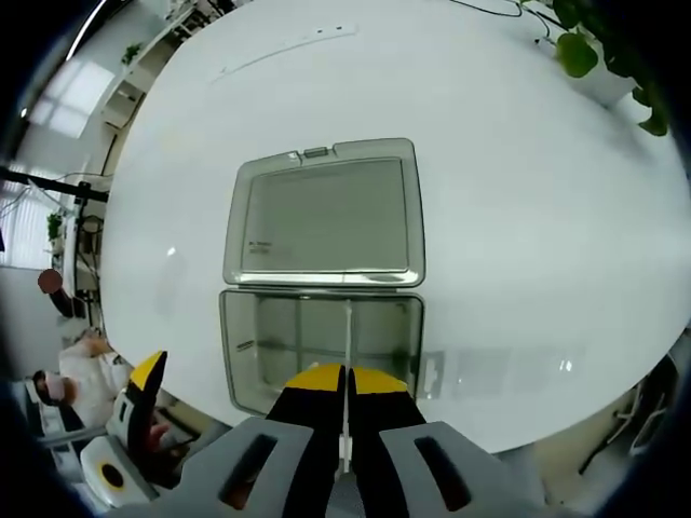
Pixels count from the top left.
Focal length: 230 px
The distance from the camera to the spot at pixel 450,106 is 17.8 cm.
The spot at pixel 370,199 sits 16.7 cm from the camera.
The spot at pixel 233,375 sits 17.0 cm from the camera.
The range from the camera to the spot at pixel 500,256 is 16.4 cm.
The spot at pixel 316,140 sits 20.8 cm from the camera.
